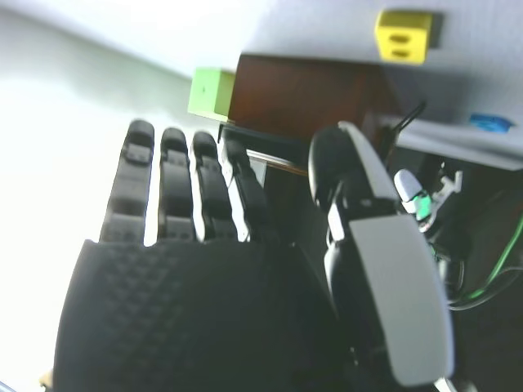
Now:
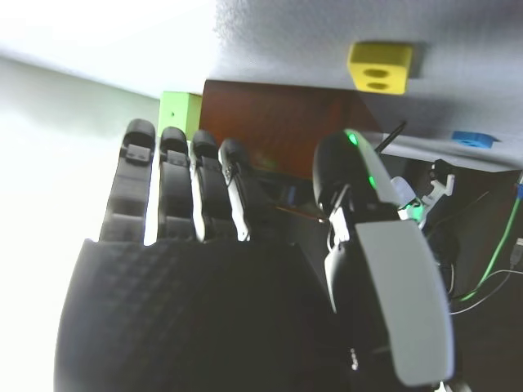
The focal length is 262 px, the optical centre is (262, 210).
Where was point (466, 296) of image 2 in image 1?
[476, 293]
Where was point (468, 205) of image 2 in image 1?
[483, 202]
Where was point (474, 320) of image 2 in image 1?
[481, 317]
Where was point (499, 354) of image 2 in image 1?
[504, 353]
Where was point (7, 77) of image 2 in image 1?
[53, 47]
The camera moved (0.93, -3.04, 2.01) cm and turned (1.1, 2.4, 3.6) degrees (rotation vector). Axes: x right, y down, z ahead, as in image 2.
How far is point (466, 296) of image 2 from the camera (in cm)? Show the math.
Match in image 1: (476, 293)
Lens distortion: too large to triangulate
Estimated depth ≈ 67.5 cm
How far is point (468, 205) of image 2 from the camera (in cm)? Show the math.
Match in image 1: (483, 202)
Lens distortion: too large to triangulate
Estimated depth ≈ 65.2 cm
